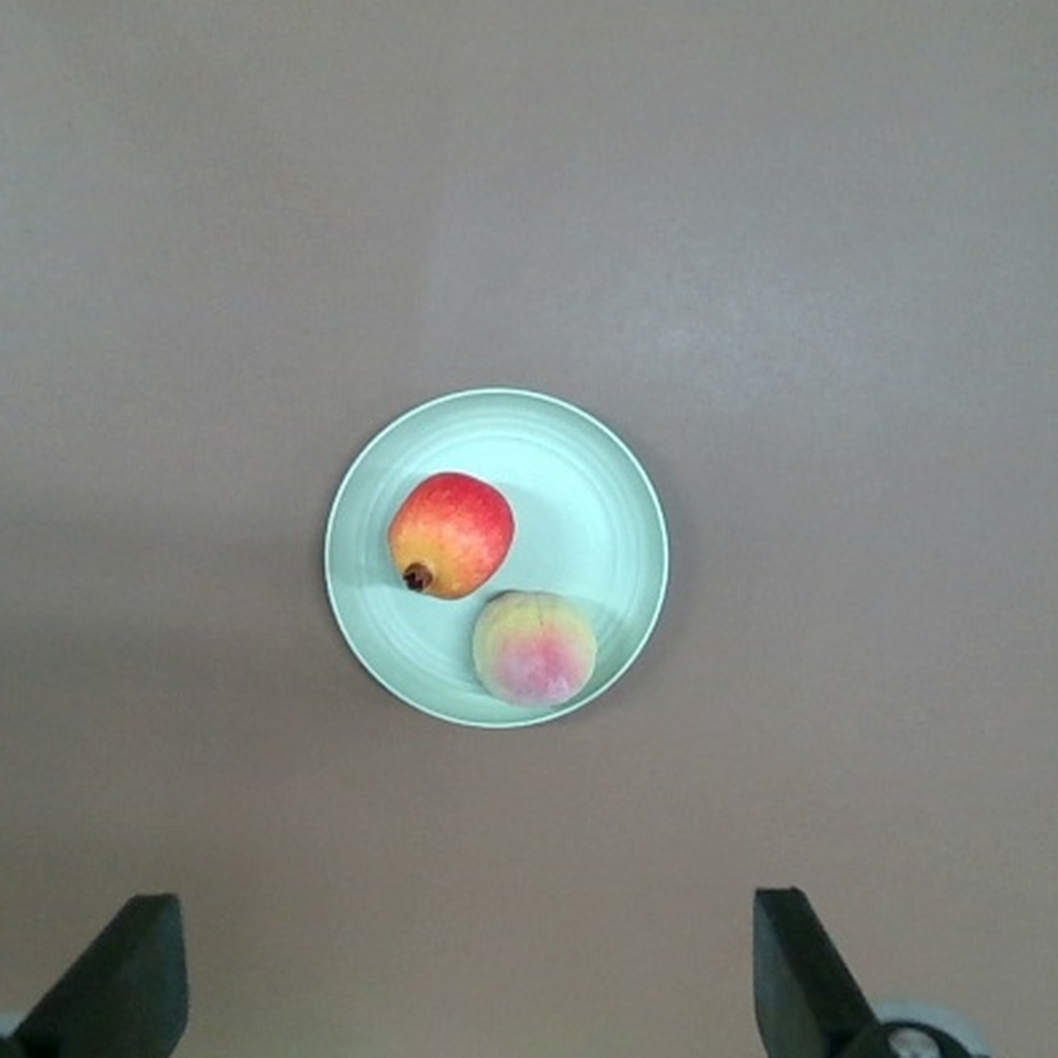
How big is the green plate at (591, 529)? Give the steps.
Real size ≈ 22.6 cm
Edge pixels: (326, 557), (666, 557)
Size in the image = 666 - 326 = 340 px
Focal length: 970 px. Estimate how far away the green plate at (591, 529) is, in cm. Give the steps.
Depth = focal length * real size / size in the image = 970 * 22.6 / 340 = 64.5 cm
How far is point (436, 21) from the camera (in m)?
0.608
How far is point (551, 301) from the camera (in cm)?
63.4
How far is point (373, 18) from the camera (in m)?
0.608
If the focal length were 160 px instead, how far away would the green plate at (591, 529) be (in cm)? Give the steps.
Depth = focal length * real size / size in the image = 160 * 22.6 / 340 = 10.6 cm
